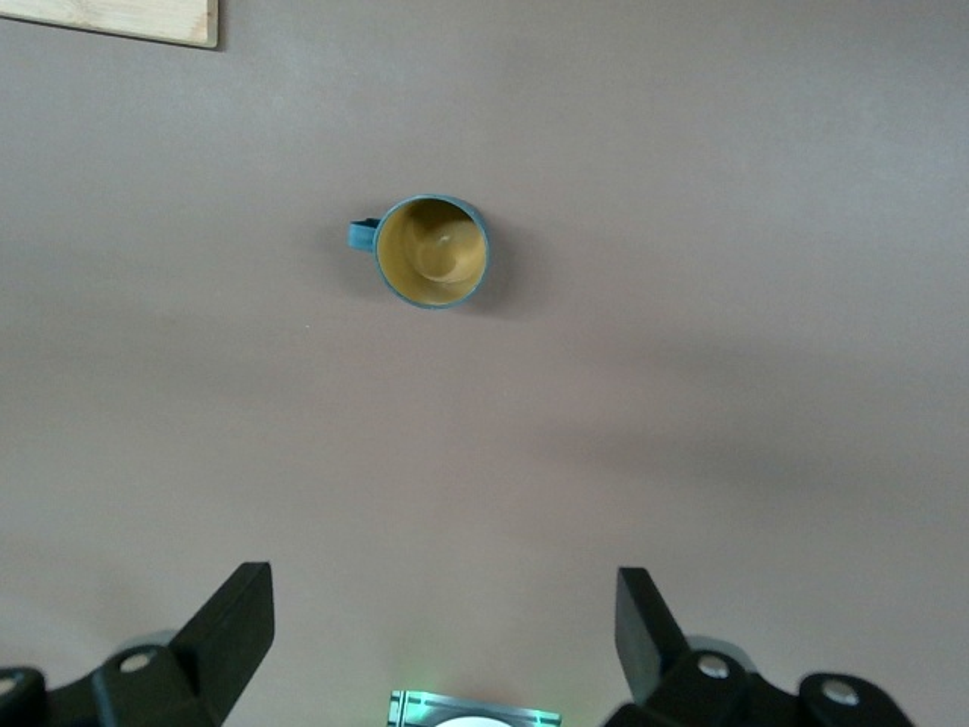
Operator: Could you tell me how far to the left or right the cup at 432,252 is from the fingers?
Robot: 0.035 meters to the left
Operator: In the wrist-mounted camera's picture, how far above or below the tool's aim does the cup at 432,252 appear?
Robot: 0.118 meters up
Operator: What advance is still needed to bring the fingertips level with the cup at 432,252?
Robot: 0.364 meters
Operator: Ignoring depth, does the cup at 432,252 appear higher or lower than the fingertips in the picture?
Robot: higher
